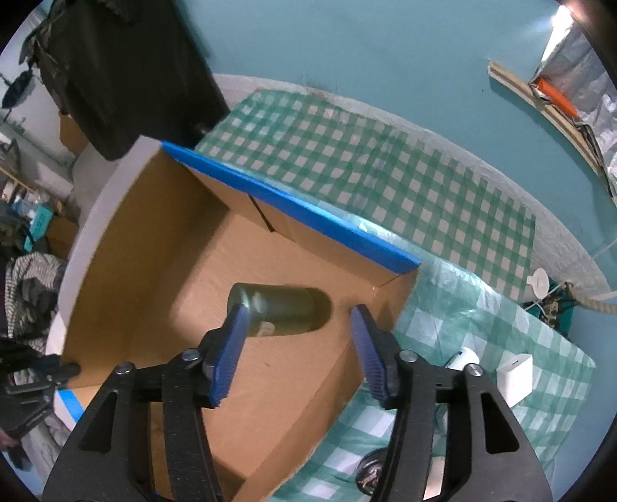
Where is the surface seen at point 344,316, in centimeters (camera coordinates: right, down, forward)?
(4.4, 6.4, 22.0)

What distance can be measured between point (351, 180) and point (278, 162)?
0.234 meters

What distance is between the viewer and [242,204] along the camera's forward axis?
0.683 feet

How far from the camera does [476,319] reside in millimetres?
198

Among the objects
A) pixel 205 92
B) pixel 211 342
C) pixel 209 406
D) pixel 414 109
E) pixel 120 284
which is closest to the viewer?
pixel 209 406

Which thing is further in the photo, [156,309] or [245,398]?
[156,309]

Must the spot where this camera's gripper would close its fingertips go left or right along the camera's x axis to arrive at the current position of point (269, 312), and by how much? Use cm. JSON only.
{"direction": "left", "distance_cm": 2.2}

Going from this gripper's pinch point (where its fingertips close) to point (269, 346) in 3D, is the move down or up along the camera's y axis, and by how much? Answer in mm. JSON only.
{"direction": "down", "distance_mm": 59}

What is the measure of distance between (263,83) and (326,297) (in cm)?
90.6

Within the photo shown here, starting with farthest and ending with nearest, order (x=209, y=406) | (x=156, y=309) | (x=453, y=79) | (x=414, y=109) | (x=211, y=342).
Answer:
(x=414, y=109) > (x=453, y=79) > (x=156, y=309) > (x=211, y=342) > (x=209, y=406)

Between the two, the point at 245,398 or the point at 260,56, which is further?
the point at 260,56

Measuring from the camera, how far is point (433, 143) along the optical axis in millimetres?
601

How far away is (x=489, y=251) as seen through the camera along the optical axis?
1.726 ft

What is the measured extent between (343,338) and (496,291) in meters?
0.188

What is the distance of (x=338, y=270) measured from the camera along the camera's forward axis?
232 millimetres

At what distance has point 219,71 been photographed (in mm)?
793

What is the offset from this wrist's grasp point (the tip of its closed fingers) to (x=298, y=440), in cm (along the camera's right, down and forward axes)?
(-0.1, 10.6, 0.7)

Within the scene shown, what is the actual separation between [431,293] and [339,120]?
0.668 metres

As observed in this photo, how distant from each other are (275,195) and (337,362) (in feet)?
0.522

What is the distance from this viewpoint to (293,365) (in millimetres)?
214

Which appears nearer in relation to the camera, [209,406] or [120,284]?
[209,406]

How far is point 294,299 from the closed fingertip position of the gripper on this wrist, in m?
0.053

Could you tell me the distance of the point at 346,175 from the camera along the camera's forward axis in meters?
0.638

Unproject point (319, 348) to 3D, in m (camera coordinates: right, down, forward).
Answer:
(0.019, 0.094, 0.215)

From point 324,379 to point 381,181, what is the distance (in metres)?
0.543

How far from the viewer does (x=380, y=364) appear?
72 mm

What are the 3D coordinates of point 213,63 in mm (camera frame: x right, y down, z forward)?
(-370, -809, 749)
